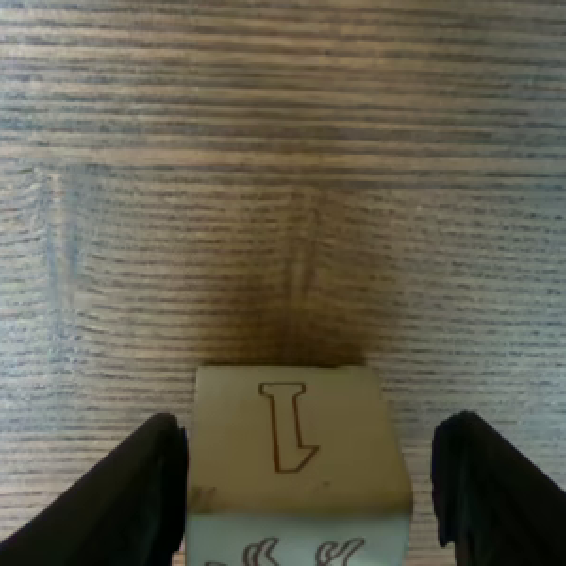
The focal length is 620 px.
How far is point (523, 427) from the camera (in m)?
0.121
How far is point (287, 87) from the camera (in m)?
0.089
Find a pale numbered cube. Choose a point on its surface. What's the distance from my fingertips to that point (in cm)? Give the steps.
Where the fingertips would meet: pixel (315, 445), depth: about 9.5 cm
Pale numbered cube: pixel (300, 482), depth: about 8.3 cm
Forward = object depth - fingertip depth = 8.3 - 9.5 = -1.2 cm
Right of the fingertips: about -0.2 cm
Down from the fingertips: about 0.1 cm
Total distance = sqrt(forward^2 + right^2 + down^2) = sqrt((-1.2)^2 + (-0.2)^2 + 0.1^2) = 1.2 cm
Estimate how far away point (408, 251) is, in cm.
10.2
